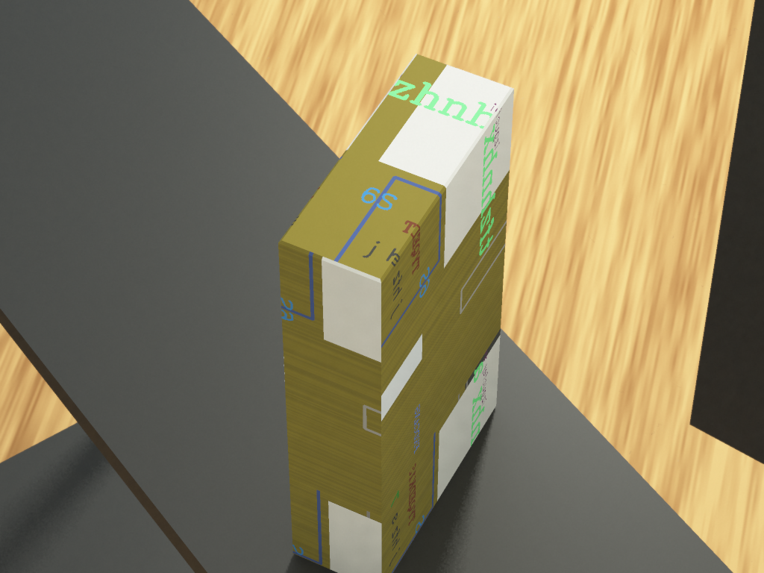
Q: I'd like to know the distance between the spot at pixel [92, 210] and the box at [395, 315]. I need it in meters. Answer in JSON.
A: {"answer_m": 0.255}
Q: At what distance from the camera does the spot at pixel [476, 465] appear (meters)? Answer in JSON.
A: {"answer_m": 0.913}
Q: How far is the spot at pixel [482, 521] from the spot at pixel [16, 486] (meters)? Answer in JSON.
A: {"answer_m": 0.453}
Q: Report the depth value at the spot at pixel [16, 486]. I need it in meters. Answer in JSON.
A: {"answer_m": 1.288}
